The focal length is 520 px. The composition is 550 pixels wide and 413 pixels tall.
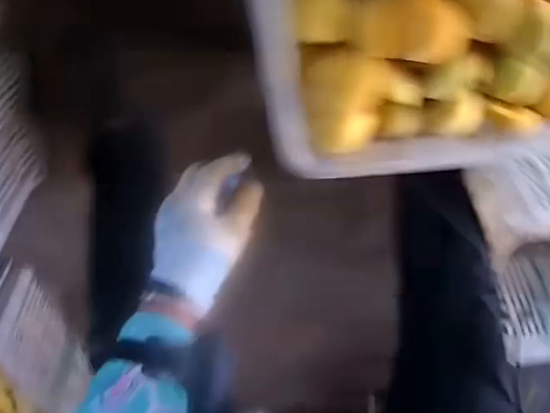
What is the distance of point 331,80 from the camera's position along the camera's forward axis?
51.2 centimetres

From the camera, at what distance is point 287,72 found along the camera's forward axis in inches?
19.64

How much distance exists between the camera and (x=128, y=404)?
363mm

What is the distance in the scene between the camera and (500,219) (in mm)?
692

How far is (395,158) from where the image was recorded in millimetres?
588
